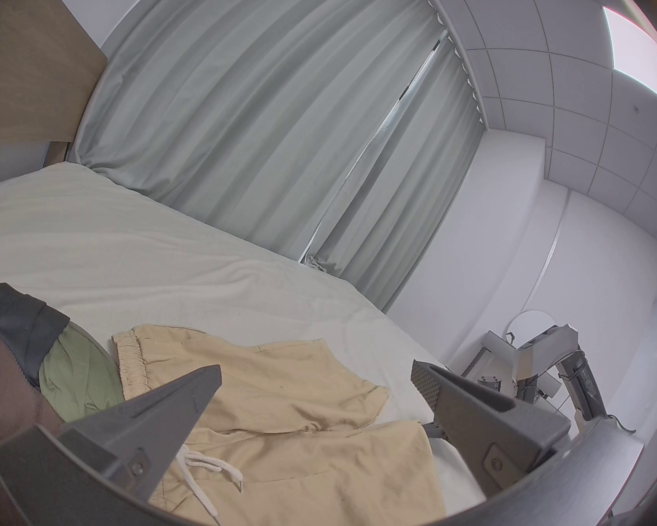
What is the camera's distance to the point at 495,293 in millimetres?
1914

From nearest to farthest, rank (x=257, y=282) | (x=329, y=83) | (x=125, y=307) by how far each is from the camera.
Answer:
1. (x=125, y=307)
2. (x=257, y=282)
3. (x=329, y=83)

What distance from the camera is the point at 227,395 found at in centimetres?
18.6

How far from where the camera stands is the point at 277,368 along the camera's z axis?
328 mm

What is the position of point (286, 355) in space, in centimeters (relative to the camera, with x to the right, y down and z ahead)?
(-8.8, 19.6, 40.5)

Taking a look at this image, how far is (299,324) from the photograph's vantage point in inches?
22.50

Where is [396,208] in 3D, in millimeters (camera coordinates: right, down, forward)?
(574, -455, 1662)

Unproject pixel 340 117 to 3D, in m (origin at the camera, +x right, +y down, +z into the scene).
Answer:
(0.083, -0.864, 1.062)

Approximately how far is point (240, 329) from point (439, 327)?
6.863 feet

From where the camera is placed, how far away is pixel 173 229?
0.610 metres

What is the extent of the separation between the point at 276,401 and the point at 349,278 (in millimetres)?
1593

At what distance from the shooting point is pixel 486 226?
72.71 inches

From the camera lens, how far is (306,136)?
101.3 cm

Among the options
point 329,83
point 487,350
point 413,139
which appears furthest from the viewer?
point 487,350

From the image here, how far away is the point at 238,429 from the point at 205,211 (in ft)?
3.338

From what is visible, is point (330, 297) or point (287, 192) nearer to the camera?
point (330, 297)

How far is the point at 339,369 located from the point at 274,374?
0.197 m

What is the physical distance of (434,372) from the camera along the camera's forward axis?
0.081 meters

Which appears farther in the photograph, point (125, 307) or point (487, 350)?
point (487, 350)

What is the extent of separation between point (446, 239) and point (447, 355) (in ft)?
4.027

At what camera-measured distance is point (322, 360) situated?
1.499 ft

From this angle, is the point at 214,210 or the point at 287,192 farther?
the point at 287,192

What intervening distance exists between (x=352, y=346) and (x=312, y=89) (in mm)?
1243
